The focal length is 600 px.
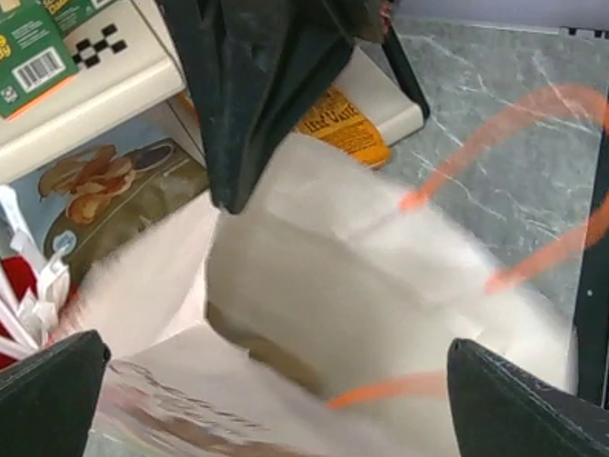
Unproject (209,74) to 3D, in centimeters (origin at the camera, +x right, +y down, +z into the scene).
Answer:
(-3.0, -4.9, 19.7)

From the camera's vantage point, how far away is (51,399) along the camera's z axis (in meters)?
0.12

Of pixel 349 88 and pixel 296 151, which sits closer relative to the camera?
pixel 296 151

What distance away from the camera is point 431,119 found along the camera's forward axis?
701mm

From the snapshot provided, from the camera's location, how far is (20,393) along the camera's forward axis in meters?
0.10

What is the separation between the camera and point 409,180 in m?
0.66

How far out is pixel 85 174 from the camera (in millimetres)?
639

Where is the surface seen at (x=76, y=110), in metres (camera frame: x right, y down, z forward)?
(-0.173, -0.089, 0.461)

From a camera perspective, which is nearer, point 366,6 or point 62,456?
point 62,456

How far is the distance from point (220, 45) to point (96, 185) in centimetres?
47.9

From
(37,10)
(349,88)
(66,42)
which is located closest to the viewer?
(37,10)

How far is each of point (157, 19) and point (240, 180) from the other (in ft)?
1.10

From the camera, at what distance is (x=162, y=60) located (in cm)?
47.3

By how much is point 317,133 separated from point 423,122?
128 mm

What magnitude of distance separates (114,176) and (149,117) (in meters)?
0.10

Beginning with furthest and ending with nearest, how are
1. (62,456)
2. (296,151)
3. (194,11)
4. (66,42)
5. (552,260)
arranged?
1. (552,260)
2. (66,42)
3. (296,151)
4. (194,11)
5. (62,456)

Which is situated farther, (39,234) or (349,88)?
(349,88)

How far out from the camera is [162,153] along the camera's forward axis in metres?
0.65

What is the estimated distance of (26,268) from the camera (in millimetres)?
492

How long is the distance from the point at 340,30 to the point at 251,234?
0.09 meters

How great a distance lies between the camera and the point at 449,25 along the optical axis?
2.554 feet

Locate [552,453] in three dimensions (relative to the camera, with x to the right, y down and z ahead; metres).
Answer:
(0.037, 0.033, 0.086)

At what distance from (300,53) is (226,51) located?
3.5 cm
